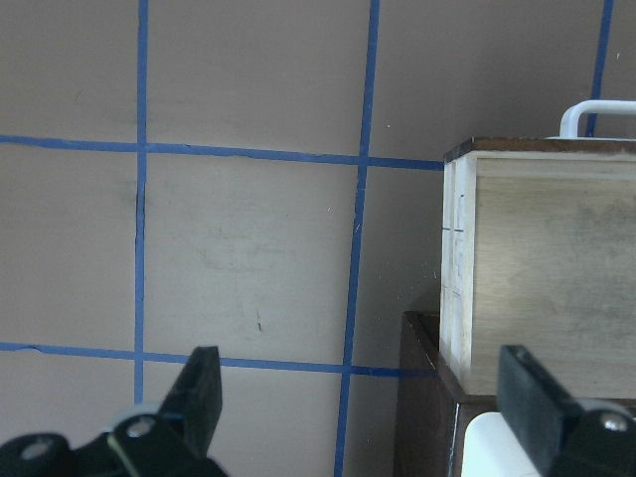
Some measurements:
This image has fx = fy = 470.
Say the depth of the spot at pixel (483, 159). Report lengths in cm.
Approx. 34.2 centimeters.
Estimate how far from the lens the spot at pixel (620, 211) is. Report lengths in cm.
Approx. 39.1 centimeters.
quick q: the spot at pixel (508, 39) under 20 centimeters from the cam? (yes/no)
No.
